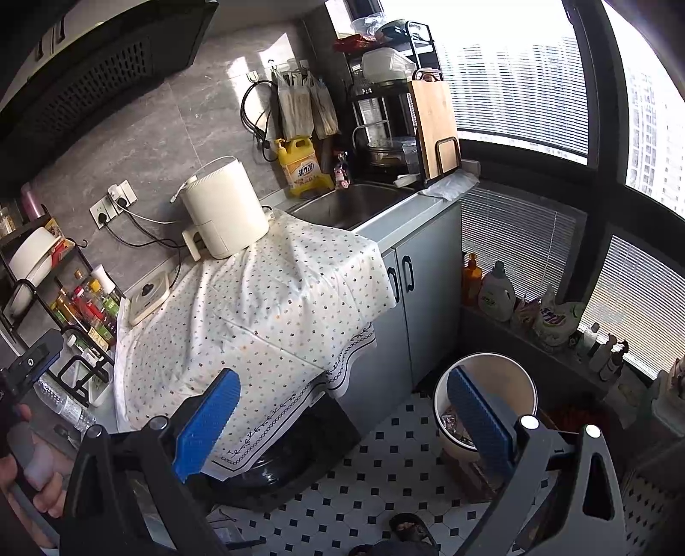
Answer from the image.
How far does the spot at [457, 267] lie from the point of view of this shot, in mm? 907 millimetres
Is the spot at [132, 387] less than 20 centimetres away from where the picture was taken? no
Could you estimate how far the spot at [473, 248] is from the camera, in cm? 98.7 centimetres
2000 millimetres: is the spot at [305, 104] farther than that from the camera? no
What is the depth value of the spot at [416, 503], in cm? 80.9 centimetres
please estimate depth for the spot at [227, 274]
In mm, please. 663 millimetres
